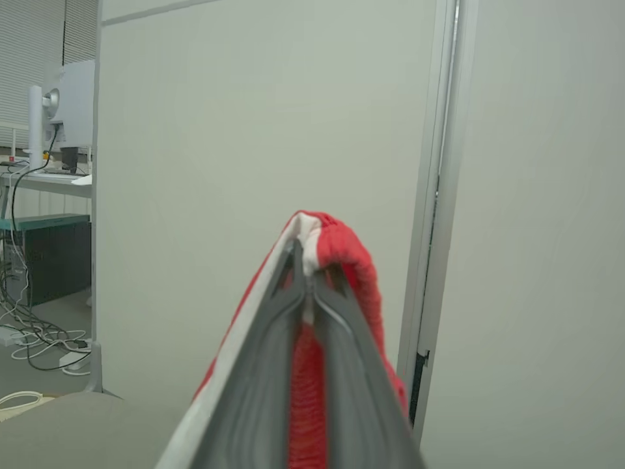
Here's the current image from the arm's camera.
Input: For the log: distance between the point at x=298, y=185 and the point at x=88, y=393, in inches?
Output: 23.9in
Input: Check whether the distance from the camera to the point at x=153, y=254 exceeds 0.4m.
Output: Yep
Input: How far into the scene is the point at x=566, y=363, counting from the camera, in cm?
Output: 53.6cm
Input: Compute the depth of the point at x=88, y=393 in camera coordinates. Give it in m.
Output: 0.630m
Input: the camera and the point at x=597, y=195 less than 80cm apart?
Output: Yep
